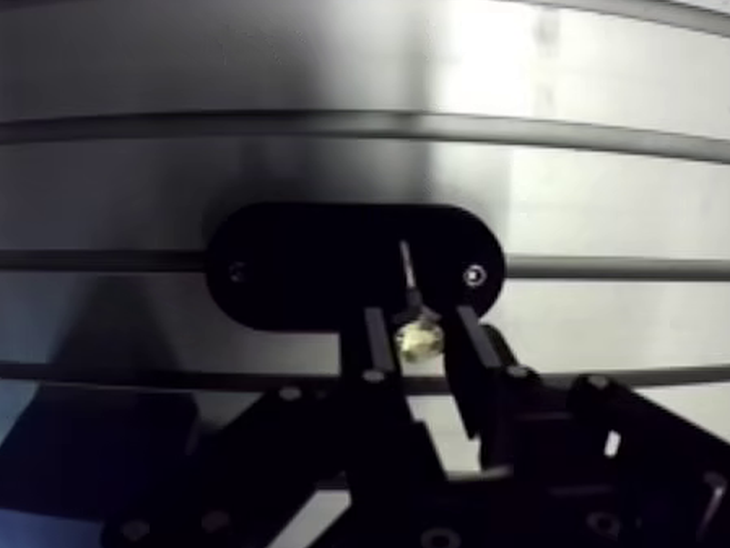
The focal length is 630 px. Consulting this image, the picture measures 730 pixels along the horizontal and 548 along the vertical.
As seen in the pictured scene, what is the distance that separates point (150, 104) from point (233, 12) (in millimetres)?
42

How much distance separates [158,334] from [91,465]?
5.7 centimetres

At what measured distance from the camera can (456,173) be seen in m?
0.213

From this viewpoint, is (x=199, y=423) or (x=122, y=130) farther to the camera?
(x=199, y=423)

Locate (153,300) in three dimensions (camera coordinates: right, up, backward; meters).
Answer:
(-0.078, -0.010, -0.223)

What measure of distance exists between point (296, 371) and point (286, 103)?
0.331ft

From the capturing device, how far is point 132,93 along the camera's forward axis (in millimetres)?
195

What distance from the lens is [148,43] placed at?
18.9 centimetres

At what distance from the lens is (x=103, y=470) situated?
0.197 m

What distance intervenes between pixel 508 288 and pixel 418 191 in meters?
0.051

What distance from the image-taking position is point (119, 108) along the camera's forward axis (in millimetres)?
196

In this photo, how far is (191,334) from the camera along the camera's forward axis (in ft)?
0.752

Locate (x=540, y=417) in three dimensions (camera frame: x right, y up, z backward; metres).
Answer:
(0.034, -0.028, -0.116)

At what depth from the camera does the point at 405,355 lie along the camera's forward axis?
0.589 feet

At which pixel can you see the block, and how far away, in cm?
[69,470], 19.5 cm

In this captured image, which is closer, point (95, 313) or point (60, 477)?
point (60, 477)

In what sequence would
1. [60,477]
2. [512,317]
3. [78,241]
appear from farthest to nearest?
[512,317], [78,241], [60,477]

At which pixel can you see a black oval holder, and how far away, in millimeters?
(306, 267), 210 millimeters

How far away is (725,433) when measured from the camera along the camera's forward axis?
0.266m
